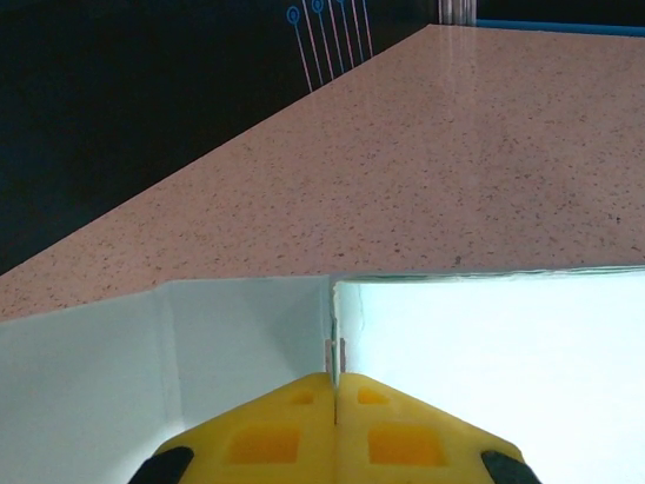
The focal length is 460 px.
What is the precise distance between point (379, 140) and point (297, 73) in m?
0.155

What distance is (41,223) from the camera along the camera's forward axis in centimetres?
37.1

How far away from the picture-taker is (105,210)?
0.404m

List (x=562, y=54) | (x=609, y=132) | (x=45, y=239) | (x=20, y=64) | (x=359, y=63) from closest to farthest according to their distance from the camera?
1. (x=20, y=64)
2. (x=609, y=132)
3. (x=45, y=239)
4. (x=562, y=54)
5. (x=359, y=63)

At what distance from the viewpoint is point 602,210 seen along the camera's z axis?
286 millimetres

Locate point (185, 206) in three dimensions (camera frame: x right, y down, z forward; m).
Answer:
(-0.116, -0.030, 0.388)

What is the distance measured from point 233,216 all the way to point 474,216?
182 mm

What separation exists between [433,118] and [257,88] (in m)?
0.184

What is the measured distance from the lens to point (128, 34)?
370 mm

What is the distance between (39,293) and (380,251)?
0.814 feet

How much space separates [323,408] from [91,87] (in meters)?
0.374

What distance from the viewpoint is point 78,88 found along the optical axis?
14.08 inches

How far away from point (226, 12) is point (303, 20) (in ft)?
0.316

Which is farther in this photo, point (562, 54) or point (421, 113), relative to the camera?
point (562, 54)

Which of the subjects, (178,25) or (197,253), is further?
(178,25)

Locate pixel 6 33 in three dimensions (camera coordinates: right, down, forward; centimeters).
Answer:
(-22.0, -14.5, 31.5)

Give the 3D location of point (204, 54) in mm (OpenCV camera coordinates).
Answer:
(-109, -173, 421)

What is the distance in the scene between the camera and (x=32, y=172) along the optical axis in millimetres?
355

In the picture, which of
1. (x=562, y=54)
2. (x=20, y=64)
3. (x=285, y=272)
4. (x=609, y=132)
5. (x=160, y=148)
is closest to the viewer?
(x=285, y=272)

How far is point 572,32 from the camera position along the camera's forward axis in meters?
0.549

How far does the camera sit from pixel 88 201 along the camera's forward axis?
39.1cm

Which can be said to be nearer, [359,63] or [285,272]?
[285,272]

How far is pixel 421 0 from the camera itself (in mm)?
611
